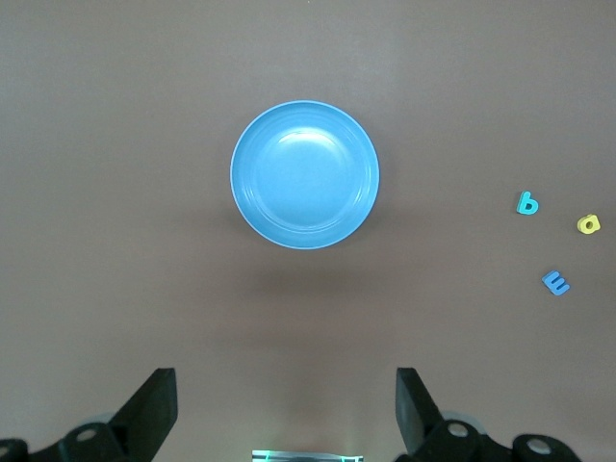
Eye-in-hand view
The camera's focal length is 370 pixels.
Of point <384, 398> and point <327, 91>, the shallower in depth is point <327, 91>.
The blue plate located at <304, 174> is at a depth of 51.3 cm.
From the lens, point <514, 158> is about 50.6 cm away.
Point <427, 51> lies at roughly 47.3 cm from the camera.
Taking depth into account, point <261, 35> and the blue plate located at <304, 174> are 18.5 cm apart.
